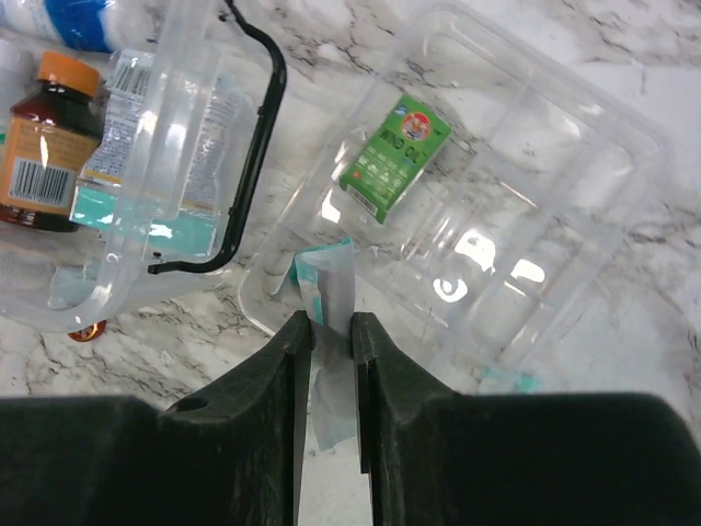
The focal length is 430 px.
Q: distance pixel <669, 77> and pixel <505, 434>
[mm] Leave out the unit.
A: 283
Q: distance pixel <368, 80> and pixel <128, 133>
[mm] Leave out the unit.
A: 136
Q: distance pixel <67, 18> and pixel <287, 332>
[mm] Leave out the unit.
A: 242
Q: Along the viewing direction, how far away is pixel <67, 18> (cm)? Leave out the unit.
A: 23.8
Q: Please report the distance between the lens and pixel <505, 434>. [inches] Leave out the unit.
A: 1.3
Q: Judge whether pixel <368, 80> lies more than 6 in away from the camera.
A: yes
